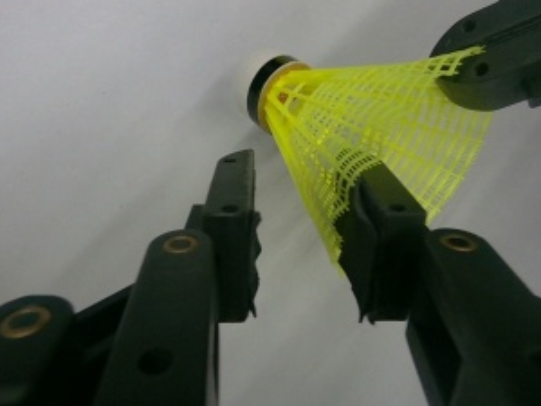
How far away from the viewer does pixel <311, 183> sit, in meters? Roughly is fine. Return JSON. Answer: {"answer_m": 0.12}
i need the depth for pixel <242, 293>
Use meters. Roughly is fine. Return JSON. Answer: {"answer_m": 0.09}
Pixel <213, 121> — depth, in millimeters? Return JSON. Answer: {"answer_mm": 171}
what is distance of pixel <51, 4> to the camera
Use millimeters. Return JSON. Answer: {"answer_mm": 169}
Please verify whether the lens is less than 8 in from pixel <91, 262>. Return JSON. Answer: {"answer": true}
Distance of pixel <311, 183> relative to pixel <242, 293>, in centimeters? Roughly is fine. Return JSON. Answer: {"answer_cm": 4}
